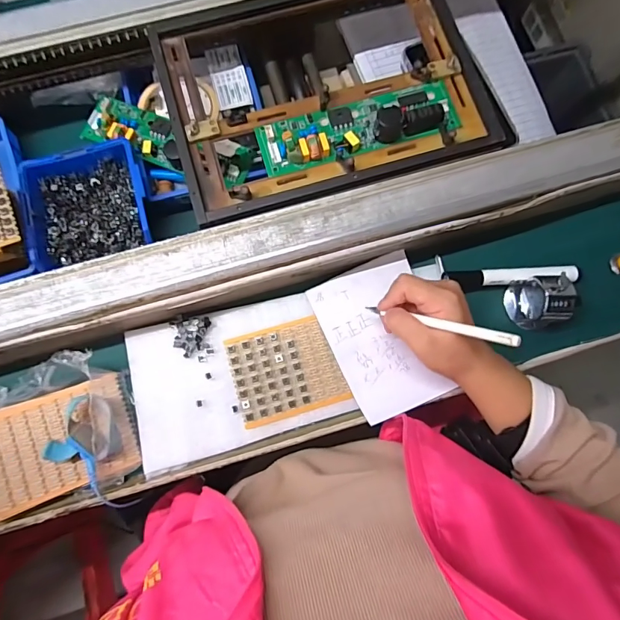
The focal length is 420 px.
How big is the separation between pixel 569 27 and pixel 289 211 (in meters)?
1.22

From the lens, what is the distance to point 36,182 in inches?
17.78

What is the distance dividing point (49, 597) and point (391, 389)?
1148 millimetres

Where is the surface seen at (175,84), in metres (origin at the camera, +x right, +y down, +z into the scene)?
(-0.134, -0.226, 0.415)

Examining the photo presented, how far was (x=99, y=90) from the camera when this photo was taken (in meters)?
0.51

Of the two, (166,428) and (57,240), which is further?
(57,240)

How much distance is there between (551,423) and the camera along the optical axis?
0.34 meters

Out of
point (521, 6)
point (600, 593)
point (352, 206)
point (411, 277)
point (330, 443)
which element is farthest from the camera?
point (521, 6)

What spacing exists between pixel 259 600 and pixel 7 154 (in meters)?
0.52

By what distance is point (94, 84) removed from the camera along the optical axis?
20.06 inches

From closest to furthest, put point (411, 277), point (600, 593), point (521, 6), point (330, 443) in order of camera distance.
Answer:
point (600, 593)
point (411, 277)
point (330, 443)
point (521, 6)

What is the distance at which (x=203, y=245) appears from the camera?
1.193 feet

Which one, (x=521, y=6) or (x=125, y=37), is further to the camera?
(x=521, y=6)

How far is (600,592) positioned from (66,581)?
4.236 feet

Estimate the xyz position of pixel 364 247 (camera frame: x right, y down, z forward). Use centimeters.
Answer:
(4.9, -5.6, 37.2)

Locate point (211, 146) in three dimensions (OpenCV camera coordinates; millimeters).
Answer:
(-96, -158, 400)

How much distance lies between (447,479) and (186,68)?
44.1 cm

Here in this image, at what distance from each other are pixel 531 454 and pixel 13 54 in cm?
61.7

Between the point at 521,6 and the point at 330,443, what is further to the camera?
the point at 521,6

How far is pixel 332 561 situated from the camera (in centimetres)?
25.4

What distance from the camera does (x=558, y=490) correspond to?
33.9 cm

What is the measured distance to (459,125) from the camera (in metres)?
0.40

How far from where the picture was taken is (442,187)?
373mm
